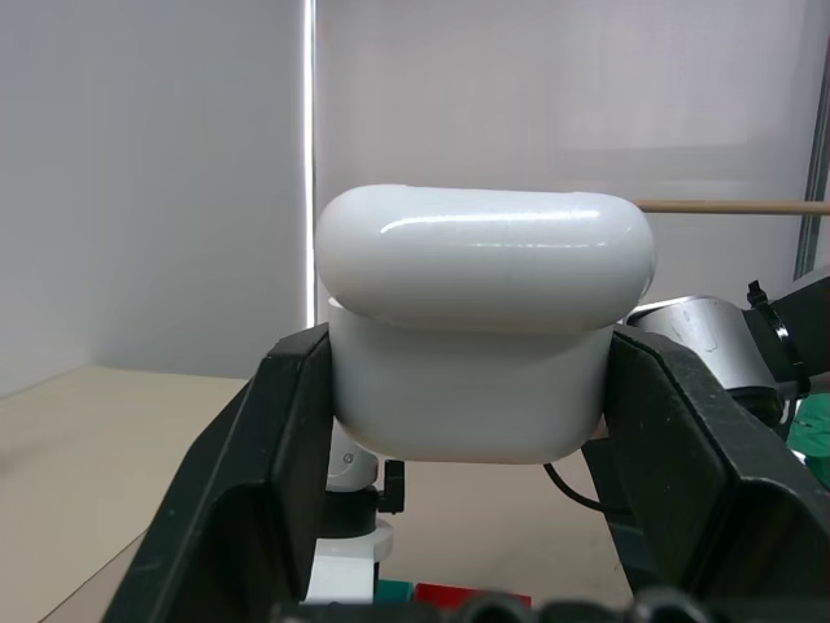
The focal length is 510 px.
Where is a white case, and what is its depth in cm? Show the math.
Position in the image: (480, 338)
Edges: (328, 319), (612, 332)
Apparent span = sqrt((612 - 328)^2 + (332 - 319)^2) = 284 px
Real span ≈ 4.8 cm
Distance from the camera = focal length * real span / apparent span = 510 * 4.8 / 284 = 8.6 cm
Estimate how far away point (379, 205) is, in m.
0.07
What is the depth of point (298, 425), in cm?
6.9
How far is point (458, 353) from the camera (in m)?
0.09
